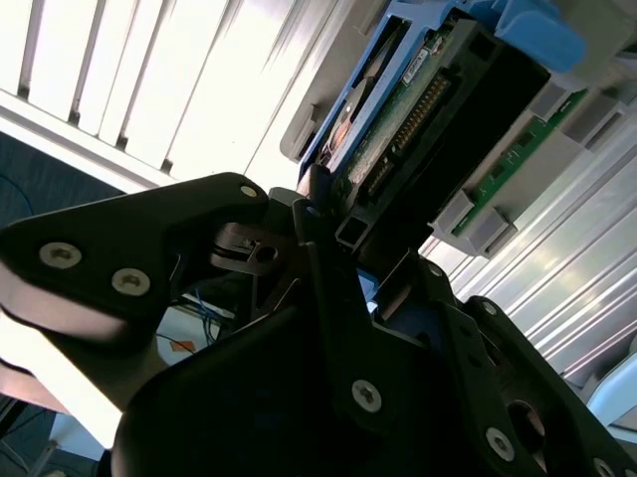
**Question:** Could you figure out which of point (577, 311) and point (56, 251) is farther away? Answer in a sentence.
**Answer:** It would be point (577, 311).

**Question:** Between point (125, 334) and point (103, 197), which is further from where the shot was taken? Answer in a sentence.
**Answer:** Point (103, 197) is farther.

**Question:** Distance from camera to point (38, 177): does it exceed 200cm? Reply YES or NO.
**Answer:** NO

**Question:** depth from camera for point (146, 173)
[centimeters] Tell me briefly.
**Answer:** Around 33.7cm.

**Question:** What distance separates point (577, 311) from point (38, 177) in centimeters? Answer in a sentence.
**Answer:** That's roughly 144.7cm.

